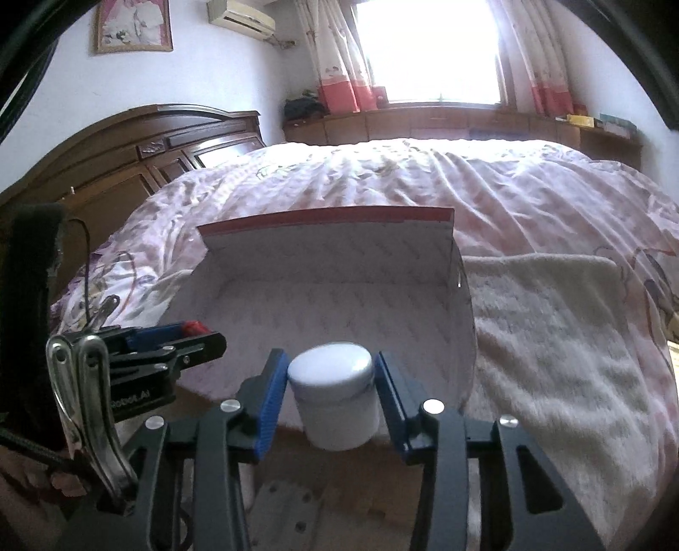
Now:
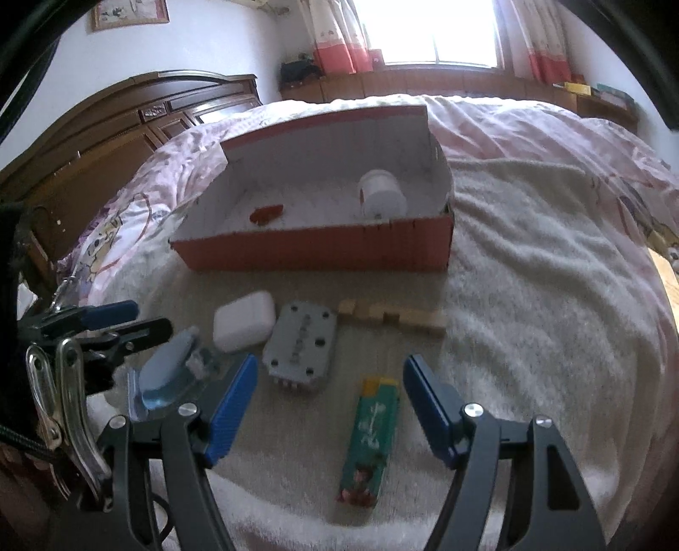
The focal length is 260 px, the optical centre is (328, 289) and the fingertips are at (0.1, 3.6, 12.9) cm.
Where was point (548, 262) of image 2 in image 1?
[565, 424]
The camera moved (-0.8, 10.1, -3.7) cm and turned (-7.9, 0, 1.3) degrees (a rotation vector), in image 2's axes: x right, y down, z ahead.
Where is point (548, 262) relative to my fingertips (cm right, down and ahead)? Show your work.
Match in image 1: (565, 424)
Lens distortion: too large to triangulate
Depth ≈ 16.3 cm
Right of the camera ≈ 18.8 cm
Down from the camera ≈ -2.3 cm
From the fingertips = (right, down, depth) - fingertips = (18.8, -2.3, 16.3) - (0.1, 3.6, 12.9) = (18.7, -5.9, 3.4) cm
If I closed now, would that point be between the fingertips? no
